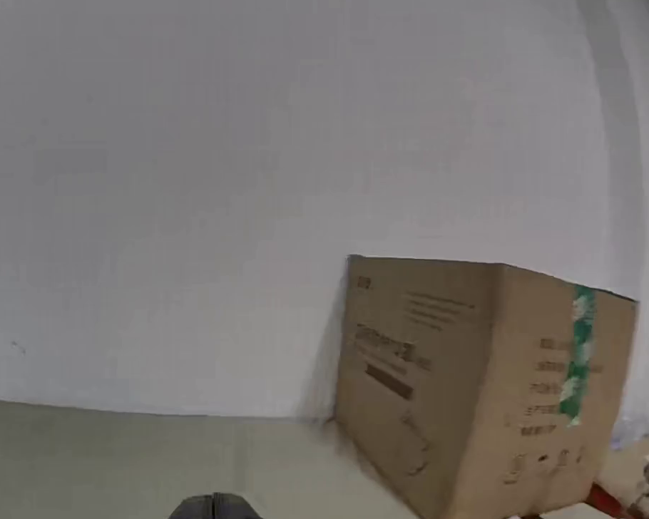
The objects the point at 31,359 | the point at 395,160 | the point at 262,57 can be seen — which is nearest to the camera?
the point at 31,359

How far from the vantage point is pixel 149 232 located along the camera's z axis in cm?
97.2

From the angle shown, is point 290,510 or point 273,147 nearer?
point 290,510

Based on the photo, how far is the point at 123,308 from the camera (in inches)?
37.22

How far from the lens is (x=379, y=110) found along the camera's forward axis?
47.66 inches

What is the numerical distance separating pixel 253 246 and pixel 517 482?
2.757ft

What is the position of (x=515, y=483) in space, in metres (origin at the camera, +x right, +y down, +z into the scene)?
(0.403, 0.403, 0.675)

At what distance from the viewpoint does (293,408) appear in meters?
1.13

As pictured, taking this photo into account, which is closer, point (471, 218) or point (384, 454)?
point (384, 454)

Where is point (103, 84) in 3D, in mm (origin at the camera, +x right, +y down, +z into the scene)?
(-548, -496, 919)

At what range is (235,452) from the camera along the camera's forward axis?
2.719ft

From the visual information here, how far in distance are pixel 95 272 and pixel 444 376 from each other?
852mm

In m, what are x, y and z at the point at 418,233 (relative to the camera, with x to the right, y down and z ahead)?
(0.295, -0.085, 1.262)

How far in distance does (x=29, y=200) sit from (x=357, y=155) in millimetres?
913

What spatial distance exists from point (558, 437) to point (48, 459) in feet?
3.44

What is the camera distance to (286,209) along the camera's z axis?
1.11 metres

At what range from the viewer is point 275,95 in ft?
3.59

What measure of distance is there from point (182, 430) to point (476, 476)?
68.1 centimetres

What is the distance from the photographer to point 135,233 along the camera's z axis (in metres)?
0.96

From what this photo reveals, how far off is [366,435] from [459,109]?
106.9 centimetres

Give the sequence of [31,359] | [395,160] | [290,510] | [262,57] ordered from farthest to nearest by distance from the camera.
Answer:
[395,160], [262,57], [31,359], [290,510]

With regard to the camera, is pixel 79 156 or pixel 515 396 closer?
pixel 515 396

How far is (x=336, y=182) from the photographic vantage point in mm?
1161
